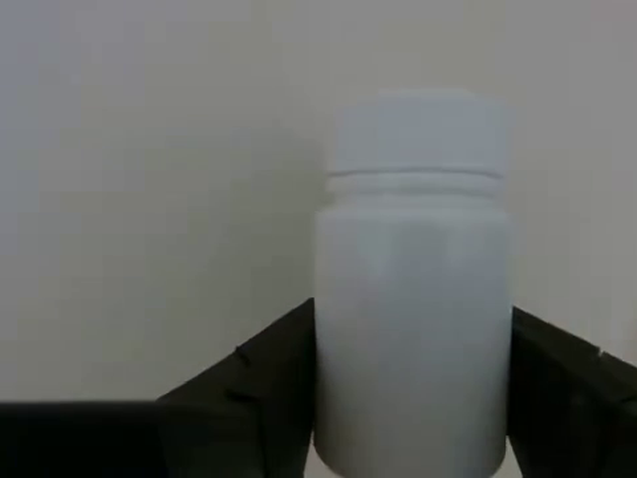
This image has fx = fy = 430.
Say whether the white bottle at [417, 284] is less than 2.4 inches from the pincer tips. Yes
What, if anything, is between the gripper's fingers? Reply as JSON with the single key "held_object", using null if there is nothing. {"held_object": "white bottle"}
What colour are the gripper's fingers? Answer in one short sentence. The gripper's fingers are black.
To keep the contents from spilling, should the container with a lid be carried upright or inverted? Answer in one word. Upright
